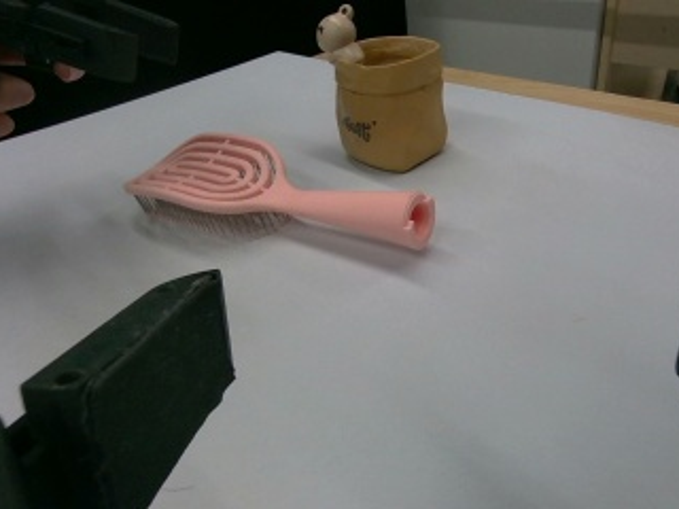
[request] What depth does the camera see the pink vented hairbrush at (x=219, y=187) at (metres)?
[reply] 0.287
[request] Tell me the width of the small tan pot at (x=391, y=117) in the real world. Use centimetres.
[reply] 7.4
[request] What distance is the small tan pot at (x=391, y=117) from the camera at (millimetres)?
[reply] 310
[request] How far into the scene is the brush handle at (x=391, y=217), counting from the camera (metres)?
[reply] 0.237
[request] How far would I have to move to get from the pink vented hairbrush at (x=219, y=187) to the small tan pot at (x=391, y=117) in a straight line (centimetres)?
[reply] 12.0
